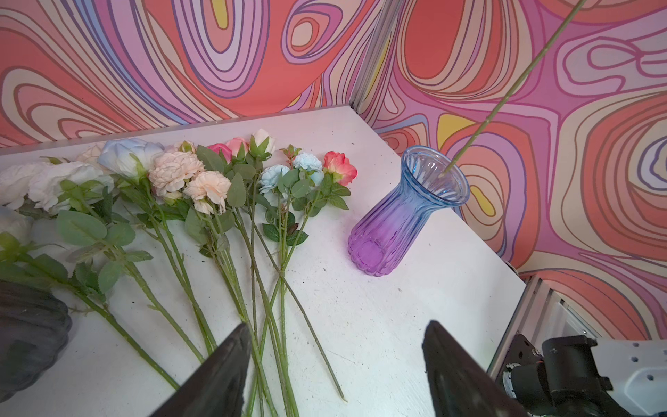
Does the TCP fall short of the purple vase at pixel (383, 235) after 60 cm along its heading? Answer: No
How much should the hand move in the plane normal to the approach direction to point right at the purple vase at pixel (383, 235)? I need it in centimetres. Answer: Right: 8.1 cm and down: 12.2 cm
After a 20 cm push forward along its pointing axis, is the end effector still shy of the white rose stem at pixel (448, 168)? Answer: Yes
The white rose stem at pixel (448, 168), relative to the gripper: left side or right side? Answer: Right
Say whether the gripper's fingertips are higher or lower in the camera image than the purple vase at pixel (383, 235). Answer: Lower
